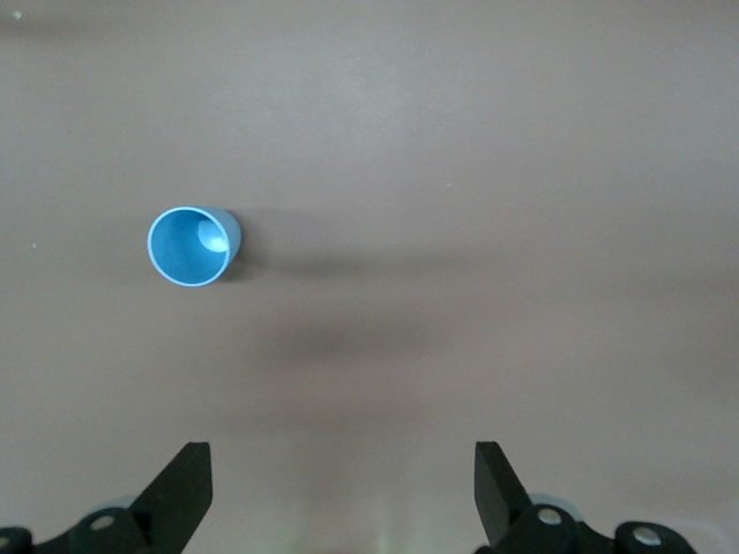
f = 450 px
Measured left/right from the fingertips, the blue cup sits 190 millimetres left.
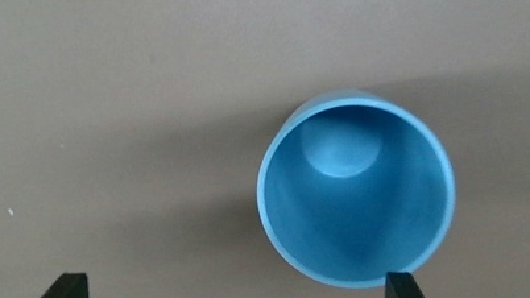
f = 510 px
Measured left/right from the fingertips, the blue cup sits 57 millimetres right.
